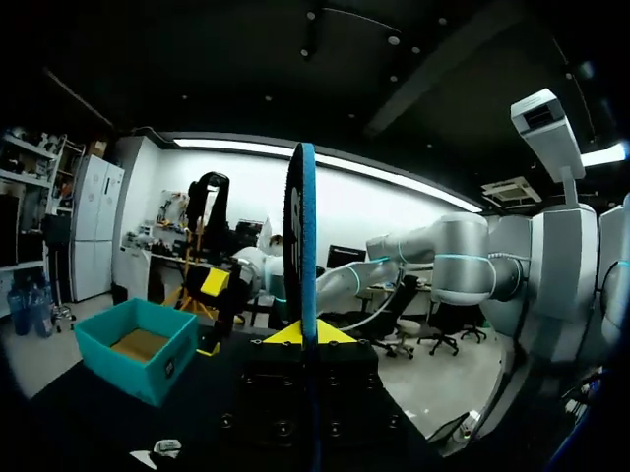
the spot at pixel x=472, y=328 observed depth (feet): 8.8
the spot at pixel x=176, y=128 observed depth (feet): 8.3
the spot at pixel x=377, y=73 observed depth (feet): 5.7
the spot at pixel x=334, y=180 observed depth (feet): 10.8
the spot at pixel x=383, y=346 observed depth (feet): 7.3
the spot at pixel x=174, y=299 observed depth (feet): 7.9
viewer distance to the spot at pixel x=298, y=87 (feet): 7.4
